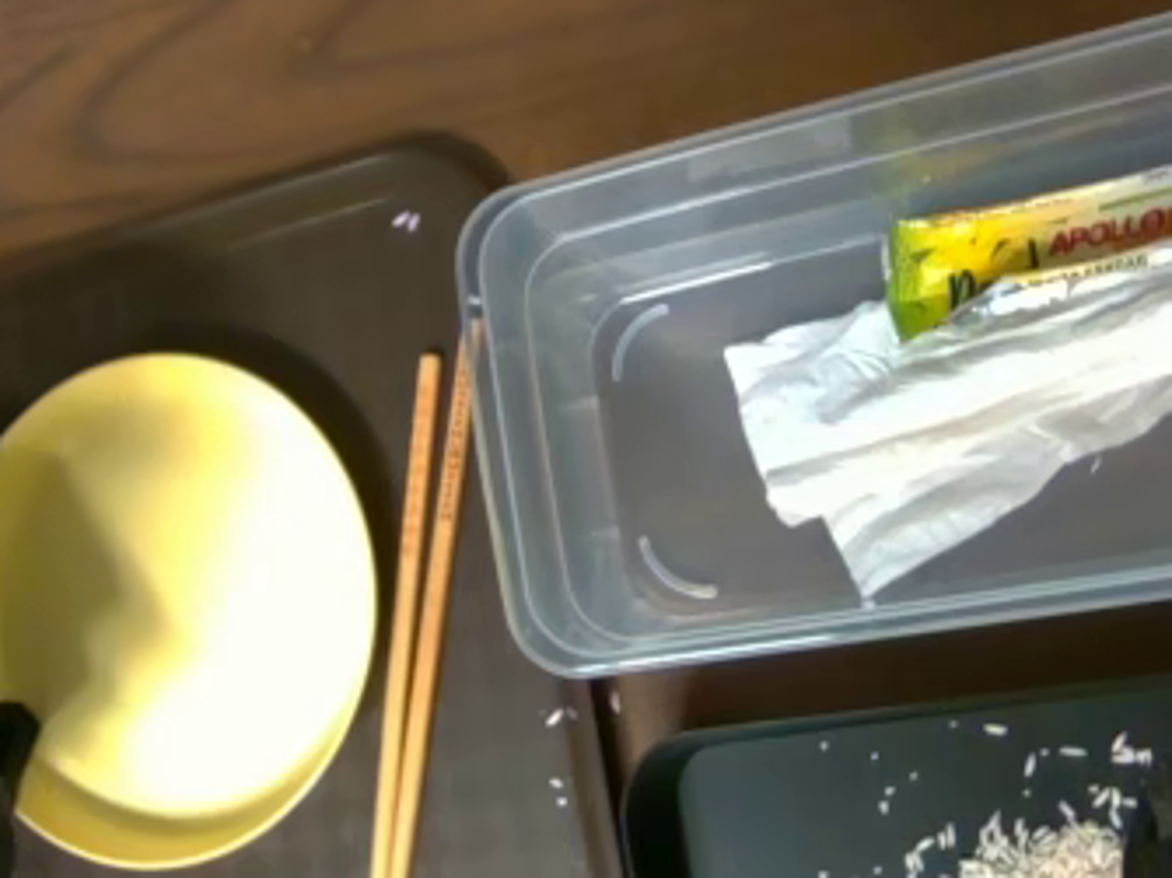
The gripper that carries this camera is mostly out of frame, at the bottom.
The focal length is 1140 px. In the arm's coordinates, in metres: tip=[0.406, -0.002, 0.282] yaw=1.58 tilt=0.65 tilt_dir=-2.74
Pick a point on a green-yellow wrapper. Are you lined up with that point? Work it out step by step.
Green-yellow wrapper: at (1142, 222)
Spot straight below the gripper: (805, 679)
Error right in the picture ≈ 0.102 m
Error up in the picture ≈ 0.132 m
Picture right, in the arm's axes = (cos(yaw), sin(yaw)) = (cos(1.58), sin(1.58)) = (-0.009, 1.000)
Picture up, in the arm's axes = (-sin(yaw), cos(yaw)) = (-1.000, -0.009)
Move = error right × picture right + error up × picture up = 0.102 × (-0.009, 1.000) + 0.132 × (-1.000, -0.009) = (-0.133, 0.101) m
Target = tip + move = (0.406, -0.002) + (-0.133, 0.101) = (0.273, 0.099) m
Distance to move = √((-0.133)² + 0.101²) = 0.167 m
Lined up (within 0.02 m)? 0.167 ≥ 0.02, so no
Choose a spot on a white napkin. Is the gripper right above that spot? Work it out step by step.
White napkin: at (984, 421)
Spot straight below the gripper: (805, 679)
Error right in the picture ≈ 0.058 m
Error up in the picture ≈ 0.077 m
Picture right, in the arm's axes = (cos(yaw), sin(yaw)) = (cos(1.58), sin(1.58)) = (-0.009, 1.000)
Picture up, in the arm's axes = (-sin(yaw), cos(yaw)) = (-1.000, -0.009)
Move = error right × picture right + error up × picture up = 0.058 × (-0.009, 1.000) + 0.077 × (-1.000, -0.009) = (-0.078, 0.057) m
Target = tip + move = (0.406, -0.002) + (-0.078, 0.057) = (0.328, 0.055) m
Distance to move = √((-0.078)² + 0.057²) = 0.097 m
Lined up (within 0.02 m)? 0.097 ≥ 0.02, so no
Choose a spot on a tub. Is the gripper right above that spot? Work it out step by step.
Tub: at (603, 508)
Spot straight below the gripper: (805, 679)
Error right in the picture ≈ -0.064 m
Error up in the picture ≈ 0.056 m
Picture right, in the arm's axes = (cos(yaw), sin(yaw)) = (cos(1.58), sin(1.58)) = (-0.009, 1.000)
Picture up, in the arm's axes = (-sin(yaw), cos(yaw)) = (-1.000, -0.009)
Move = error right × picture right + error up × picture up = -0.064 × (-0.009, 1.000) + 0.056 × (-1.000, -0.009) = (-0.055, -0.065) m
Target = tip + move = (0.406, -0.002) + (-0.055, -0.065) = (0.351, -0.067) m
Distance to move = √((-0.055)² + (-0.065)²) = 0.085 m
Lined up (within 0.02 m)? 0.085 ≥ 0.02, so no
